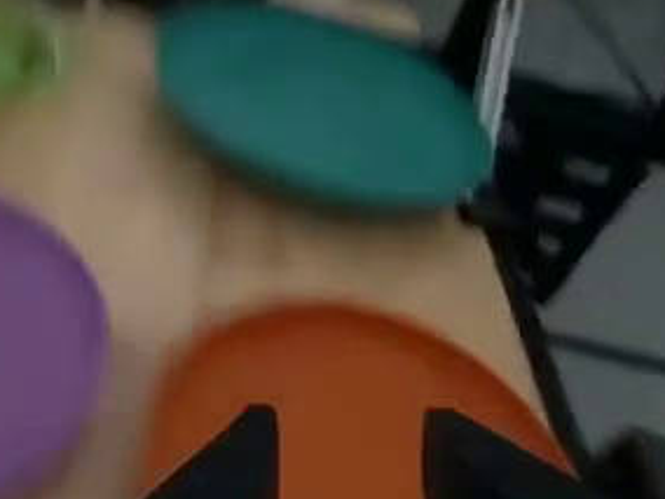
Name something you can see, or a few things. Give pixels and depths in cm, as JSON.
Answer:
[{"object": "orange-red plate", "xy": [354, 450], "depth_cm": 34.6}]

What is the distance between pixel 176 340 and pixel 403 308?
14.7 centimetres

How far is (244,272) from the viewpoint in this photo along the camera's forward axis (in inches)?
17.02

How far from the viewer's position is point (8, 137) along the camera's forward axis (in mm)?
455

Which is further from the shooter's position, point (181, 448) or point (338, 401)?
point (338, 401)

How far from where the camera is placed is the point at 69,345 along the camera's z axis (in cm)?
34.3

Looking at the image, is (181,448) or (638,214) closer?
(181,448)

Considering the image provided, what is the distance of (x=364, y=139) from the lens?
580 millimetres

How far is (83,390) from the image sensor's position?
31.8 cm

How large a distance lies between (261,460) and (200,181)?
415 millimetres

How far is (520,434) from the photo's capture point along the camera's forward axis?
14.58 inches

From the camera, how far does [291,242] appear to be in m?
0.469

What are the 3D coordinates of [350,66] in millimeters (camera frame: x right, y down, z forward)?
(13, -150, 647)

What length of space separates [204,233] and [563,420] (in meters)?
0.231

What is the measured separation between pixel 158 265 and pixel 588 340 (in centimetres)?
189.7

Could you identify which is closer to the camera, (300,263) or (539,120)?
(300,263)

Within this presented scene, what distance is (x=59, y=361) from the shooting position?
33.6 centimetres

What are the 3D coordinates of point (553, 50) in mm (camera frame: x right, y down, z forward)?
(947, -850, 3410)
